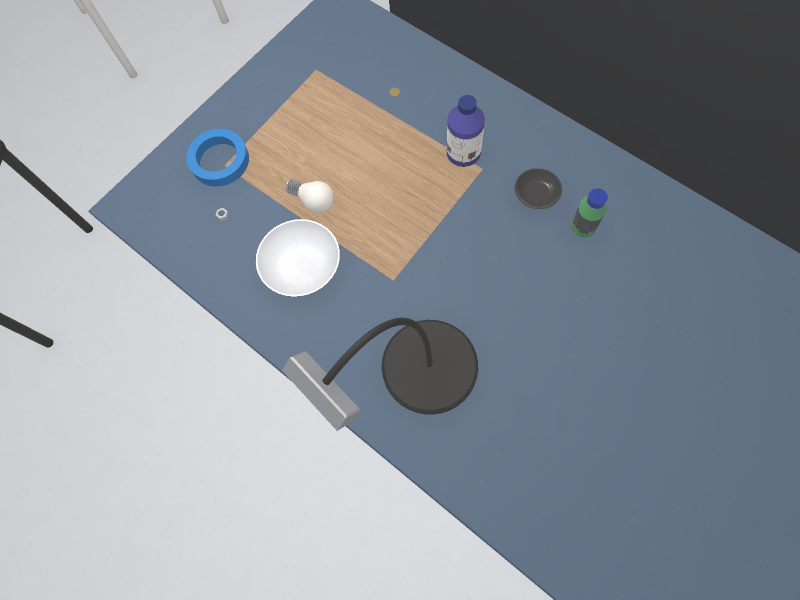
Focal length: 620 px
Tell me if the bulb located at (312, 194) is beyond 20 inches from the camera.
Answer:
yep
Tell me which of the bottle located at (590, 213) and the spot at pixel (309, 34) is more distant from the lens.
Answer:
the spot at pixel (309, 34)
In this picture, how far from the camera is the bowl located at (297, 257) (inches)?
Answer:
42.9 inches
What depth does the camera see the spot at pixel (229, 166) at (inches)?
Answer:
44.8 inches
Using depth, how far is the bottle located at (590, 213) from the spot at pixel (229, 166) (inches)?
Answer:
25.2 inches
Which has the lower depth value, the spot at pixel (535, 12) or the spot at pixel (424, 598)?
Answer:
the spot at pixel (535, 12)
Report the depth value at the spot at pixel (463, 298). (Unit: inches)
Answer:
41.4 inches
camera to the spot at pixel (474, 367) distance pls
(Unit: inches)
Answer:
39.0 inches
